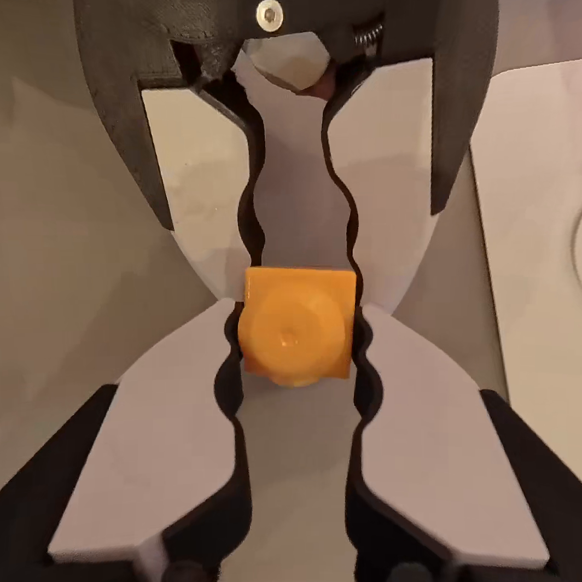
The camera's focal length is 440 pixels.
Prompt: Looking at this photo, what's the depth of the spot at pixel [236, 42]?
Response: Seen from the camera, the spot at pixel [236, 42] lies at a depth of 11.2 cm.

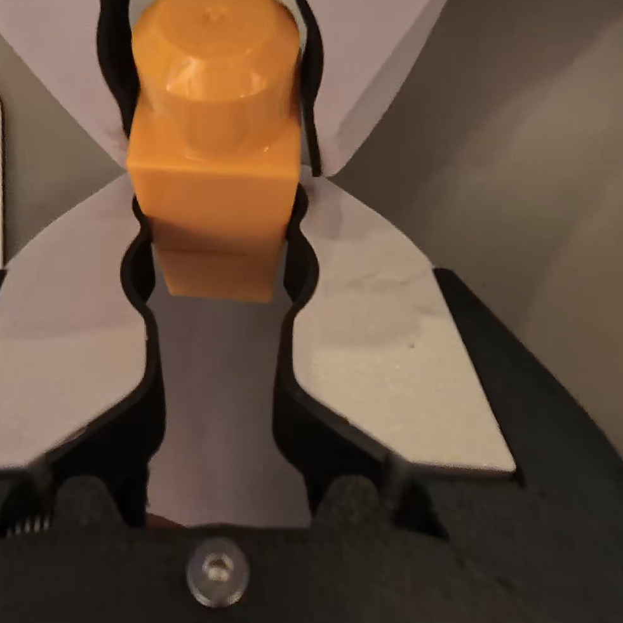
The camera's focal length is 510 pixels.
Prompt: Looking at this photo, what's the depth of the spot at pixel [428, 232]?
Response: Seen from the camera, the spot at pixel [428, 232] lies at a depth of 21.4 cm.

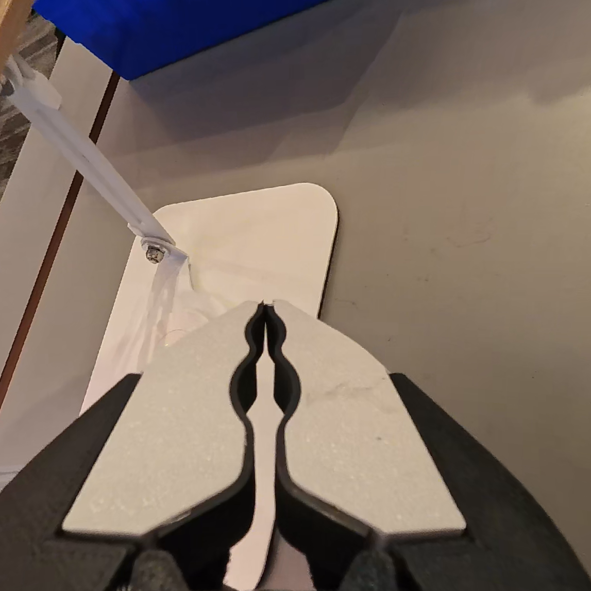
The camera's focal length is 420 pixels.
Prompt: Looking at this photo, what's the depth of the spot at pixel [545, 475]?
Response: Seen from the camera, the spot at pixel [545, 475] lies at a depth of 14.5 cm.

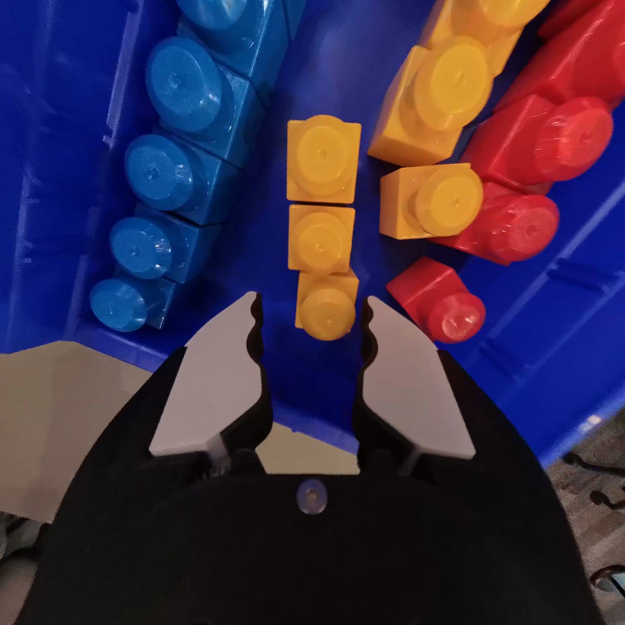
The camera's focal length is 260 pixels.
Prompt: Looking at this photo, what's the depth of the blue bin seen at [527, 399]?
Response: Seen from the camera, the blue bin seen at [527, 399] lies at a depth of 11.0 cm.

